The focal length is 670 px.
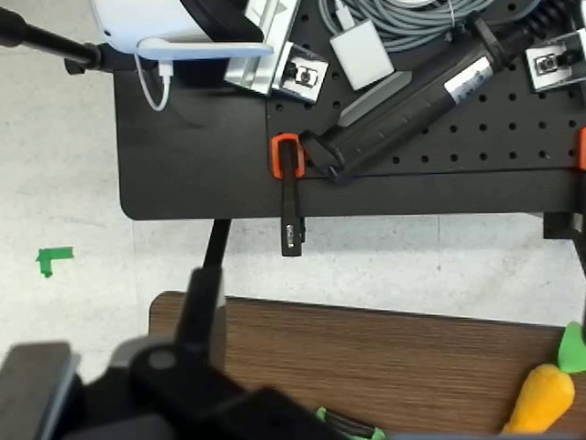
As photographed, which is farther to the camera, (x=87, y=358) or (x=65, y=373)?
(x=87, y=358)

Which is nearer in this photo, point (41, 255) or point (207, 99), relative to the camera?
point (207, 99)

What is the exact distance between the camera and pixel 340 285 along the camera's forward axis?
143.2 centimetres

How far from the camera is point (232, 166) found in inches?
24.72

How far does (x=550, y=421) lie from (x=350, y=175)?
0.298m

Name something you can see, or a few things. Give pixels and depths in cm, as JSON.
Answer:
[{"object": "carrot", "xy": [541, 400], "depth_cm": 61.8}]

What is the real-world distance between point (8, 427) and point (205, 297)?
50mm

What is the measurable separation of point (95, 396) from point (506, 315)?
55.72 inches

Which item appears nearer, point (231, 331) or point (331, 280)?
point (231, 331)

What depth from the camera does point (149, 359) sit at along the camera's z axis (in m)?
0.112

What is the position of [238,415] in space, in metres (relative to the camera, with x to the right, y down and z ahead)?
(-0.007, 0.027, 0.092)

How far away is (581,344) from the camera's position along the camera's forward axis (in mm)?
625

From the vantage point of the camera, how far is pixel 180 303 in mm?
637

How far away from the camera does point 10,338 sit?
1449 millimetres

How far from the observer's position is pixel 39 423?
9.6 centimetres

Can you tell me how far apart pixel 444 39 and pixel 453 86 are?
6.2cm

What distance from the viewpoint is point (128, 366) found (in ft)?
0.369

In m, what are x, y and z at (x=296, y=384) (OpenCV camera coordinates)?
(0.003, 0.158, 0.639)
